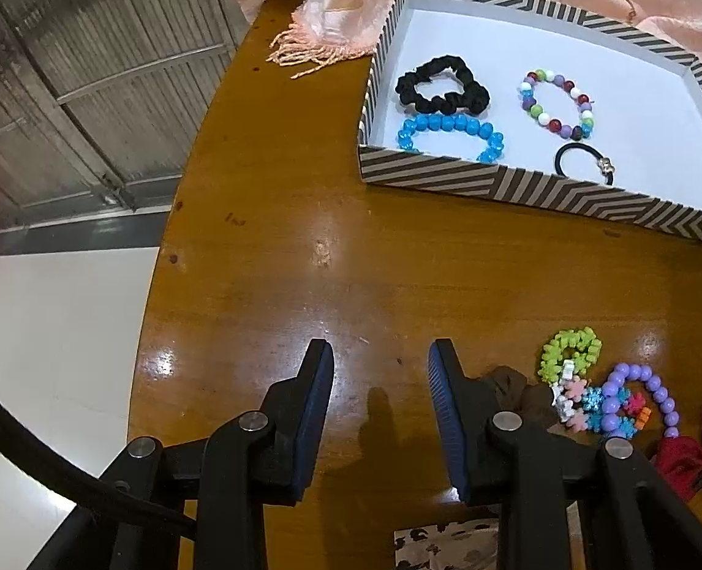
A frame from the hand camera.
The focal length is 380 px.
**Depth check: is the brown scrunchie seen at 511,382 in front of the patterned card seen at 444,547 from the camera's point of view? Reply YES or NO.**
NO.

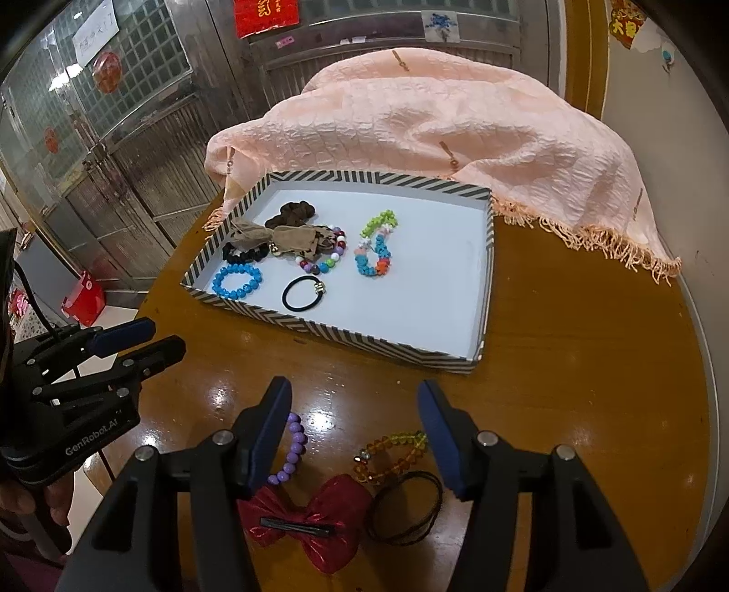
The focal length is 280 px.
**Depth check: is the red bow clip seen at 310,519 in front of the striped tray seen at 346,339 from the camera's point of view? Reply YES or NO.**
YES.

